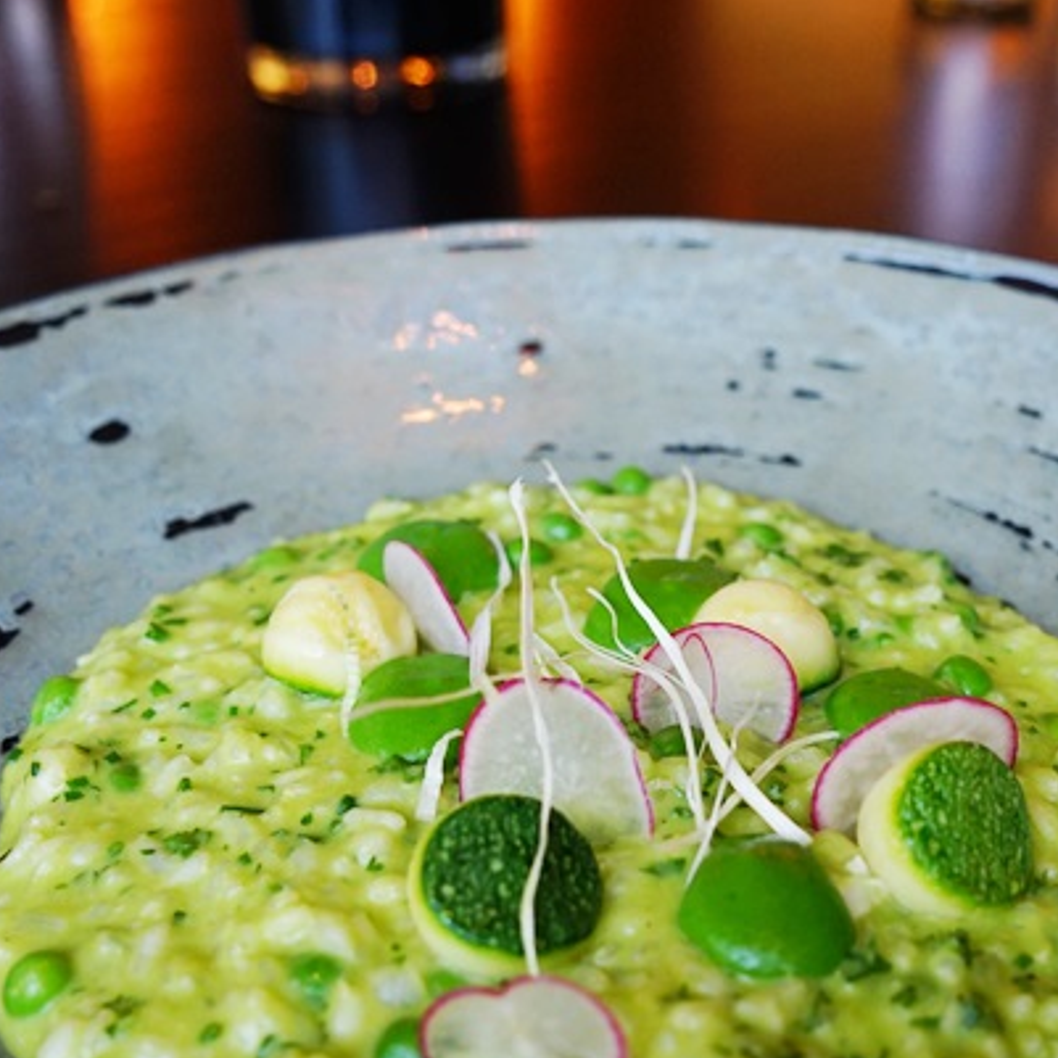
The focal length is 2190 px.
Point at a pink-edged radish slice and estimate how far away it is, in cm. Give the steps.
Location: (526, 1035)
Opposite edges: (418, 1025), (629, 1046)
Size in the image = sqrt((629 - 418)^2 + (1046 - 1025)^2) = 212 px
True size ≈ 2.3 cm
Distance from the camera = focal length * true size / size in the image = 2190 * 2.3 / 212 = 23.8 cm
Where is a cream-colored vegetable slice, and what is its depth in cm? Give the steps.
Location: (948, 829)
Opposite edges: (879, 779), (1025, 887)
Size in the image = sqrt((1025 - 879)^2 + (887 - 779)^2) = 182 px
True size ≈ 2.1 cm
Distance from the camera = focal length * true size / size in the image = 2190 * 2.1 / 182 = 25.3 cm
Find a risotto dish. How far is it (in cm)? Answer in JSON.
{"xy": [579, 879], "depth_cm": 25.4}
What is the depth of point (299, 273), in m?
0.341
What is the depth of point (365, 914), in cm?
25.8
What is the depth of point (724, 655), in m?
0.286
